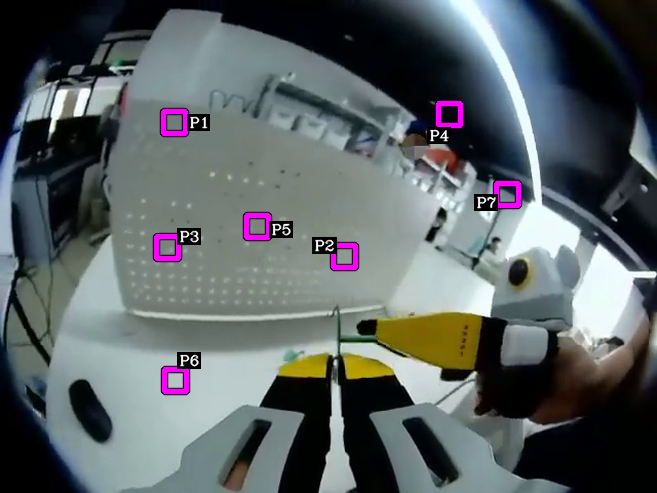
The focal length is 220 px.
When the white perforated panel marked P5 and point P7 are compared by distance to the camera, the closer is the white perforated panel marked P5.
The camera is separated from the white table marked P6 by 23.3 cm.
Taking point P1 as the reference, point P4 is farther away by 245.8 cm.
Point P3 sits 27.7 cm from the camera.
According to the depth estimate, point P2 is 47.4 cm from the camera.
